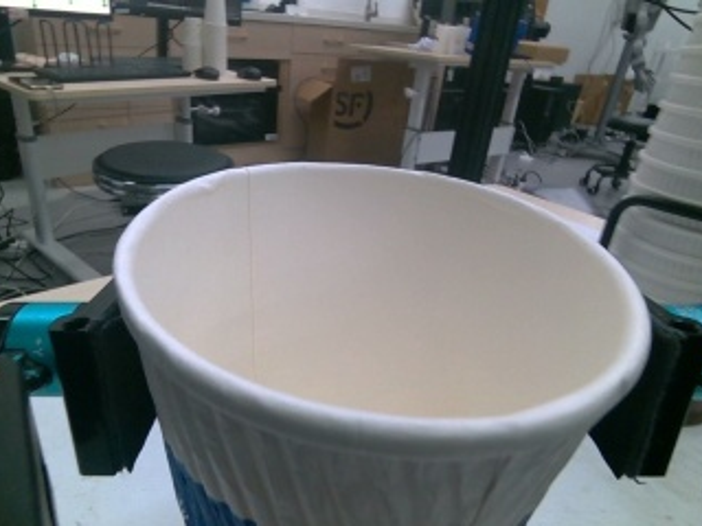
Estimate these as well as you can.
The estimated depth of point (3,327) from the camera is 0.07 m.
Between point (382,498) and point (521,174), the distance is 3.23 m.
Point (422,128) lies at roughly 2.28 m from the camera.
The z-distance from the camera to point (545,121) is 3.82 m.
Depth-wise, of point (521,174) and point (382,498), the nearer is point (382,498).
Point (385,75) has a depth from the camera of 2.52 m.
